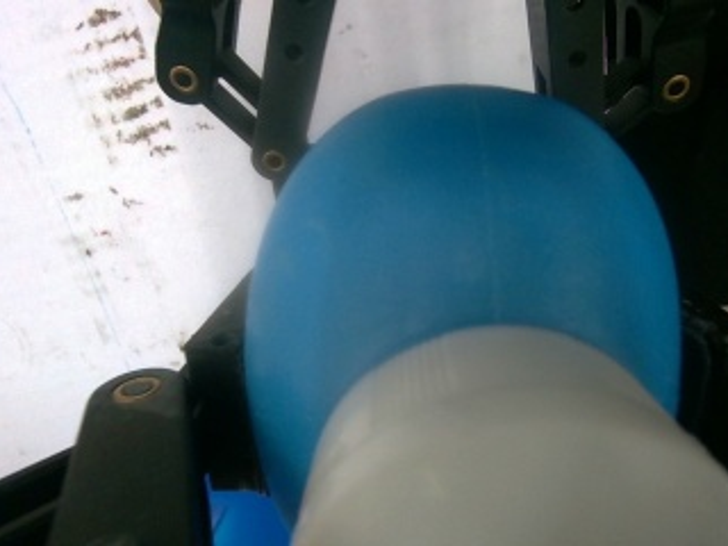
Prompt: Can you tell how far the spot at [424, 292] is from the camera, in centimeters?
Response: 7.4 cm

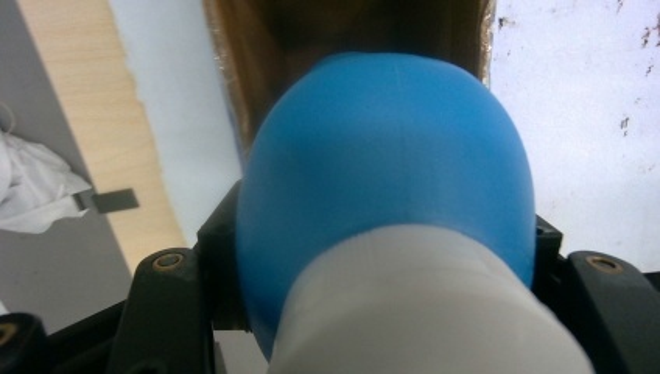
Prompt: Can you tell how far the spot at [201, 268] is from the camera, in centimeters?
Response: 8.5 cm

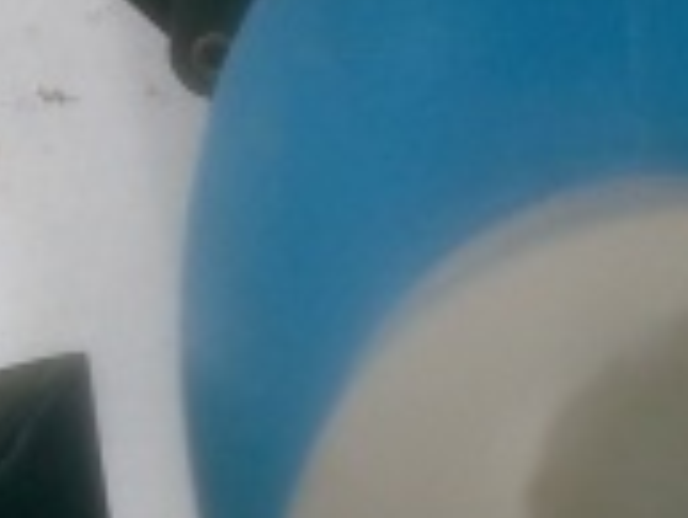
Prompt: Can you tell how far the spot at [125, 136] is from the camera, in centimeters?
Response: 28.4 cm

